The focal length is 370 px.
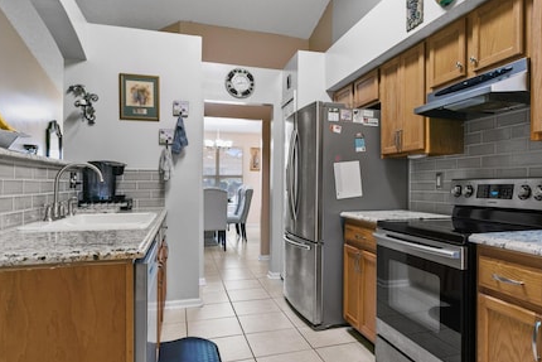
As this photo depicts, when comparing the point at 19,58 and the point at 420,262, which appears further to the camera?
the point at 19,58

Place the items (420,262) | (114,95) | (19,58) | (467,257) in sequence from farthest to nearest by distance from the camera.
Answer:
(19,58) > (114,95) > (420,262) > (467,257)

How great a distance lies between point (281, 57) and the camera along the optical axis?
507cm

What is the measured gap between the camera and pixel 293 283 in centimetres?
318

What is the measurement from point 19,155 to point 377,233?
5.96ft

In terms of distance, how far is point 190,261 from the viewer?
11.5 ft

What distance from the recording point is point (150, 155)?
3512 mm

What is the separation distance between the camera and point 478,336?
143 centimetres

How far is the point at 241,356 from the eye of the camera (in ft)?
7.86

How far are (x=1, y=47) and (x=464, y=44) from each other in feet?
13.0

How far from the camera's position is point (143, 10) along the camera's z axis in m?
4.65

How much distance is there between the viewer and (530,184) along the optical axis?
69.8 inches

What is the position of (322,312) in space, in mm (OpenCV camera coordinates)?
(396, 990, 2753)

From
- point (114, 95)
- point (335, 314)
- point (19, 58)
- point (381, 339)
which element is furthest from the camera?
point (19, 58)

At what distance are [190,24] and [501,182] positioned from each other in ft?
13.6

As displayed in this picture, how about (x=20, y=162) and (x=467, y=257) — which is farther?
(x=20, y=162)

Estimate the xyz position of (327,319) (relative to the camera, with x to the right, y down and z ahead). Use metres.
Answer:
(0.44, 1.05, 2.76)

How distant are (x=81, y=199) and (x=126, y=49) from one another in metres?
1.40

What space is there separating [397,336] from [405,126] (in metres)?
1.42

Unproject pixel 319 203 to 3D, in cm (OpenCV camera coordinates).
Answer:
(38, 17, 276)

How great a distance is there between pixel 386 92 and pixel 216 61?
8.89 ft

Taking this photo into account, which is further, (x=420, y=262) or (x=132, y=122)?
(x=132, y=122)

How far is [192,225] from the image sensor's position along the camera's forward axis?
11.6 ft
